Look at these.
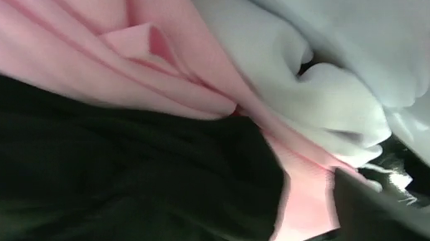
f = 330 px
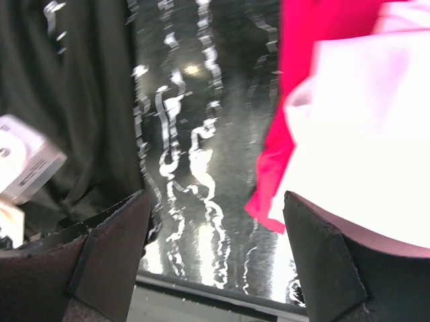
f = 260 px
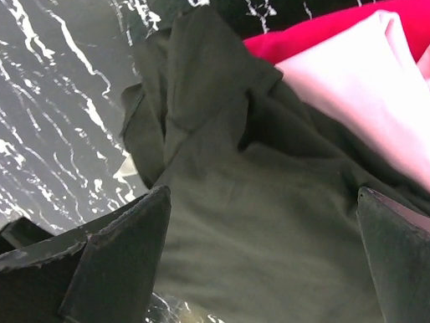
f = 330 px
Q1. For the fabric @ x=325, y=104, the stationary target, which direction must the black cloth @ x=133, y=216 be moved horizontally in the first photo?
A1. right

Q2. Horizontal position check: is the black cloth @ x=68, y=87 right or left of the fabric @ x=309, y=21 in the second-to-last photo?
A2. left

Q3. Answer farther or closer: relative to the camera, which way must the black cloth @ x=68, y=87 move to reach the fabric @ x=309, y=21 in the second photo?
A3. closer

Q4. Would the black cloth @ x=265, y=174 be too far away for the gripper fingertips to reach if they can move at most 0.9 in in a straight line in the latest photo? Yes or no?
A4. no

